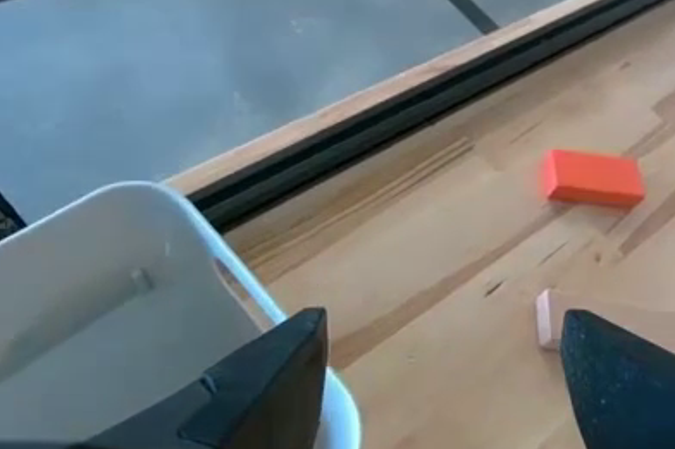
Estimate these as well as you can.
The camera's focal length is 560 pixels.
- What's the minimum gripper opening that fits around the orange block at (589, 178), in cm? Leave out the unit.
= 3.0
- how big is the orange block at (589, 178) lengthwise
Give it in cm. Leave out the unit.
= 6.5
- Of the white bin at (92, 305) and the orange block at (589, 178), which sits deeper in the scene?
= orange block
